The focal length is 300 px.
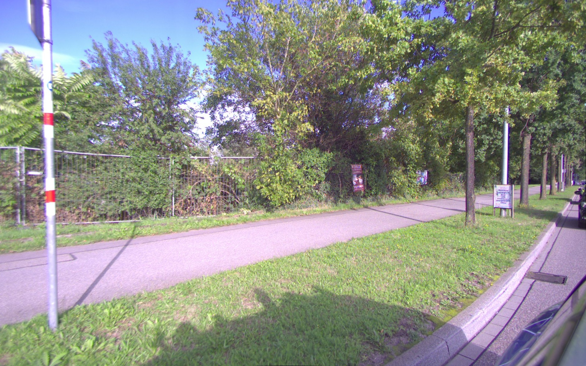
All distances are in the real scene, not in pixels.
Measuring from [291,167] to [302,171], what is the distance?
1447 mm

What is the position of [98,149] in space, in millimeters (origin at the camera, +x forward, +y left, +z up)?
(8093, 5081, 778)

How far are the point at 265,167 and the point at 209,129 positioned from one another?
327cm

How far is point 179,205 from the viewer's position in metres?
9.36

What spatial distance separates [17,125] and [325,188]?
9678 mm

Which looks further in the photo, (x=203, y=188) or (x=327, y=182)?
(x=327, y=182)

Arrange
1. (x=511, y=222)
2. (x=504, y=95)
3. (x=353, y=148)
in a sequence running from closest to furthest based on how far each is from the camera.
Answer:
1. (x=504, y=95)
2. (x=511, y=222)
3. (x=353, y=148)

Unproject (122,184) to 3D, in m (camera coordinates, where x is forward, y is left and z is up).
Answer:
(8.57, 4.71, -0.12)

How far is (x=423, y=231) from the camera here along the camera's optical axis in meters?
7.35

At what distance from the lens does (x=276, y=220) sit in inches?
349

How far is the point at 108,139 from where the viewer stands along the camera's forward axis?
8.41m

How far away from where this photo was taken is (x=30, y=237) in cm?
553

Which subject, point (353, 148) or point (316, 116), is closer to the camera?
point (316, 116)

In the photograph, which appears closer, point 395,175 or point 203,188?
point 203,188

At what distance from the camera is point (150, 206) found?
895 cm

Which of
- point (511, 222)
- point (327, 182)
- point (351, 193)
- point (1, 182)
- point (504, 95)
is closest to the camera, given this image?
point (1, 182)

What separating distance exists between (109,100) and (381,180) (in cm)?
1173

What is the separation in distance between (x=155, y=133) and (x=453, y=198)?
59.3 ft

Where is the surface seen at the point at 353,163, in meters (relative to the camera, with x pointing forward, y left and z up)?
(14.10, -3.02, 0.74)

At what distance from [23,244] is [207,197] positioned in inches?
190

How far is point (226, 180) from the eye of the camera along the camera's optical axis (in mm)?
9920

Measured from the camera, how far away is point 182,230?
7100 millimetres

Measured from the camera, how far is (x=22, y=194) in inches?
291
